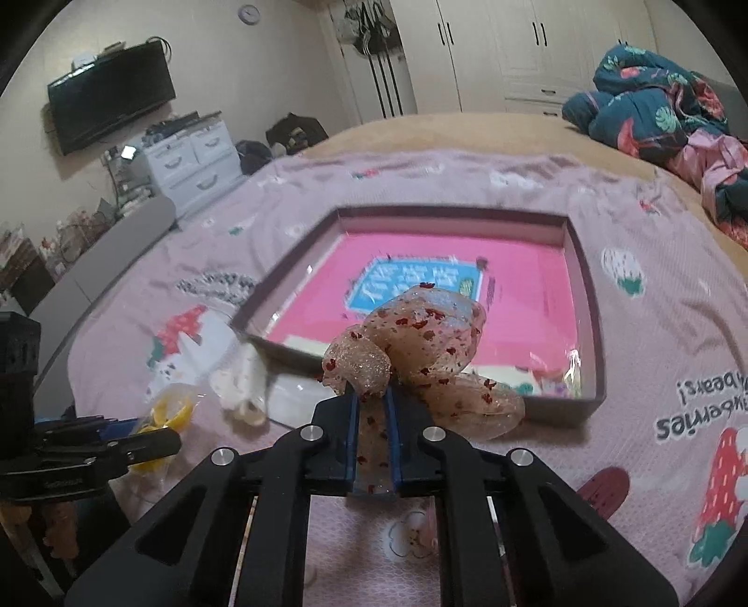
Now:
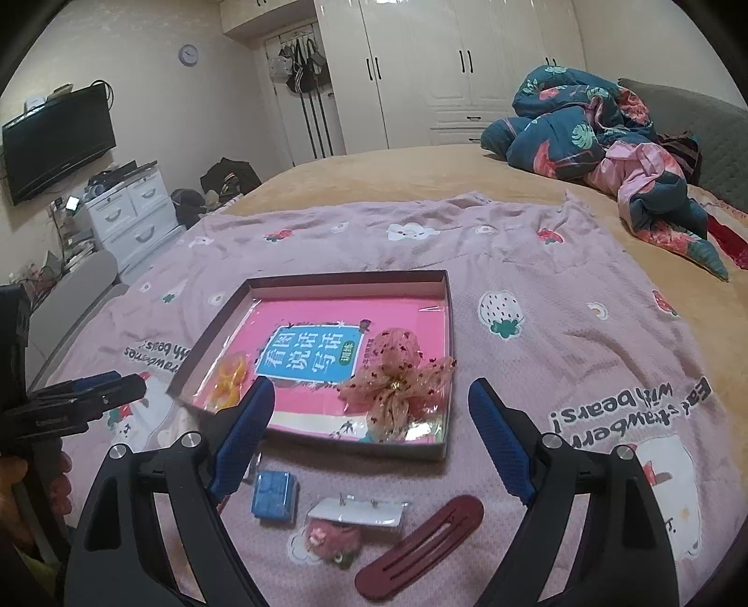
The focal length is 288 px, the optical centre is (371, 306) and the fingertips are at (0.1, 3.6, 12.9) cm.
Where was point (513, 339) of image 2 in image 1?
[638, 298]
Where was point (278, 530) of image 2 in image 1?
[371, 513]
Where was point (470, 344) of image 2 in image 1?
[599, 296]
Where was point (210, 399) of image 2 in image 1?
[287, 334]
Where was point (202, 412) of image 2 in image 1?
[276, 349]
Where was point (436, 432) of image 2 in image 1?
[575, 387]
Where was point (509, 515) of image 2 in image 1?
[647, 492]
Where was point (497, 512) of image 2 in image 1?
[637, 489]
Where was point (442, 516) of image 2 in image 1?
[587, 493]
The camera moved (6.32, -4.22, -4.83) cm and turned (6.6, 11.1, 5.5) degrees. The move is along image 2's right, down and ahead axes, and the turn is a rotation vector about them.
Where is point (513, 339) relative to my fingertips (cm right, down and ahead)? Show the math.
Same point in image 1: (638, 298)
Lens distortion: too large to triangulate
Estimated depth ≈ 28.0 cm
Right of the camera ≈ 15.2 cm
Down from the camera ≈ 3.5 cm
Offset = (right, down, depth) - fingertips = (15.2, 3.5, 28.0) - (0.1, 3.6, 12.9) = (15.1, -0.1, 15.1) cm
If I closed now, would that point be between the fingertips? no
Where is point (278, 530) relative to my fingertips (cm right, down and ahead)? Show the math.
Same point in image 1: (371, 513)
Lens distortion: too large to triangulate
Estimated depth ≈ 17.1 cm
Right of the camera ≈ -7.5 cm
Down from the camera ≈ 18.1 cm
Offset = (right, down, depth) - fingertips = (-7.5, 18.1, 17.1) - (0.1, 3.6, 12.9) = (-7.6, 14.5, 4.2) cm
If I closed now, would that point be between the fingertips? no
